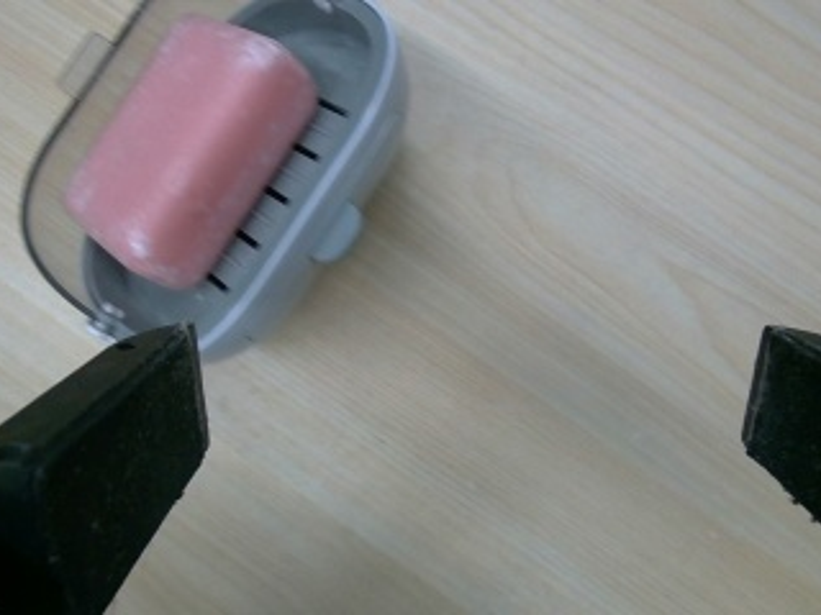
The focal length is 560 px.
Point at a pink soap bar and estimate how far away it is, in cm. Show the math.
Position in the image: (186, 157)
Opposite edges: (118, 259), (266, 37)
Apparent span = √((266 - 118)² + (259 - 37)²) = 267 px
True span ≈ 7.8 cm
Distance from the camera = focal length × true span / apparent span = 560 × 7.8 / 267 = 16.4 cm
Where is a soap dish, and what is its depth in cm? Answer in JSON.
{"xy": [298, 231], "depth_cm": 16.4}
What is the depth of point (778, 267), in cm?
21.0
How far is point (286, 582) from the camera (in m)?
0.211
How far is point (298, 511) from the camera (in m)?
0.212
